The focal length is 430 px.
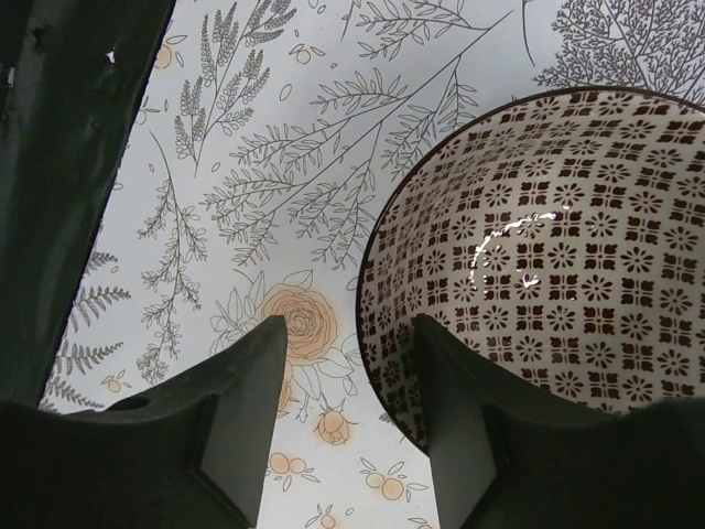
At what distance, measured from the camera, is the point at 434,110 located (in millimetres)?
179

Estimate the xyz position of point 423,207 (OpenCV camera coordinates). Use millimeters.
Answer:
(22, -19, 133)

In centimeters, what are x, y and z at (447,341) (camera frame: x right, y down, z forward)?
(2.5, 1.9, 11.4)

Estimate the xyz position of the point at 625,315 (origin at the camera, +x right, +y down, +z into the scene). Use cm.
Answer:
(9.6, 1.6, 15.0)

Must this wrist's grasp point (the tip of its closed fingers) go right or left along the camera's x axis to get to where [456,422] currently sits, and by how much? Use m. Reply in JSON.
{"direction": "right", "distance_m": 0.022}

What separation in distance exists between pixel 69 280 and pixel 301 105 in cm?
15.7

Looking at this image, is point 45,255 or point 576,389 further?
point 45,255

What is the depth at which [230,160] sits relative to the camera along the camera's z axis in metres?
0.200

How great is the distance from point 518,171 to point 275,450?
18.3 cm

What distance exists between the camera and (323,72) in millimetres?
184

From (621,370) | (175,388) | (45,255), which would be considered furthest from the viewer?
(45,255)

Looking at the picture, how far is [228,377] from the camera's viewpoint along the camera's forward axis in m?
0.089

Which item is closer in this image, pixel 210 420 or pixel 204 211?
pixel 210 420

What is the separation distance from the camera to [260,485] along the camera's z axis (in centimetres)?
10.8

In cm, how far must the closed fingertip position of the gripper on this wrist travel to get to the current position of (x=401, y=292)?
2.1

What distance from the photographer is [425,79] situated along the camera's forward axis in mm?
177

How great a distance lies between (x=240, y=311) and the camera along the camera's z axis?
0.216 m

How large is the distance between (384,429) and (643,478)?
7.47 inches

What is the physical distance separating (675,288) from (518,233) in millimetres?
52

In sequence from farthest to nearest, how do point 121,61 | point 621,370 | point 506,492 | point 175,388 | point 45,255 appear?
point 45,255 > point 121,61 > point 621,370 > point 175,388 > point 506,492

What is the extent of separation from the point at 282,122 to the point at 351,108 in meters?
0.032

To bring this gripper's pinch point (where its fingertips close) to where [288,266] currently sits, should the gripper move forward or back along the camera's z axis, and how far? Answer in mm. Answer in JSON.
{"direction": "forward", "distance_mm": 57}

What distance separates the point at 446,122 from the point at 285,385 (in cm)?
14.6

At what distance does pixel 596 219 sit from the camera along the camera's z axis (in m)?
0.148

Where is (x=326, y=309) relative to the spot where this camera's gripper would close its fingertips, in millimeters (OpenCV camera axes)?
(-11, 0, 58)

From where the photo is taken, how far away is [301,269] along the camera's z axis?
8.07 inches

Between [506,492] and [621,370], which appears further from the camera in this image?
[621,370]
